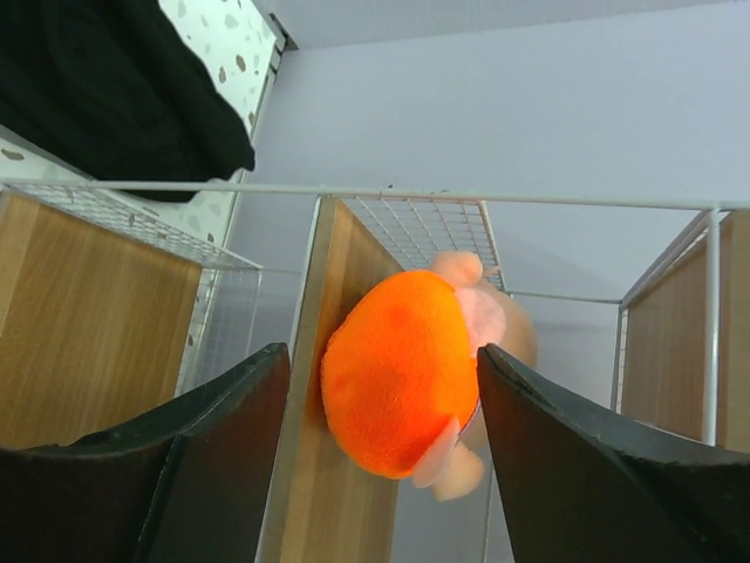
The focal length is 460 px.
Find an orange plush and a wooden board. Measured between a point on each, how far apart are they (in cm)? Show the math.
Orange plush: at (400, 387), depth ~ 19.9 cm
Wooden board: at (332, 513), depth ~ 23.8 cm
Difference in the image plane ~ 8.1 cm
Depth difference = 23.8 - 19.9 = 3.9 cm
Total distance = sqrt(difference in the image plane**2 + depth difference**2) = sqrt(8.1**2 + 3.9**2) = 9.0 cm
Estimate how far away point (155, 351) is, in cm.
42.3
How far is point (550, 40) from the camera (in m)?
0.538
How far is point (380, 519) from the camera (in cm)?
32.1
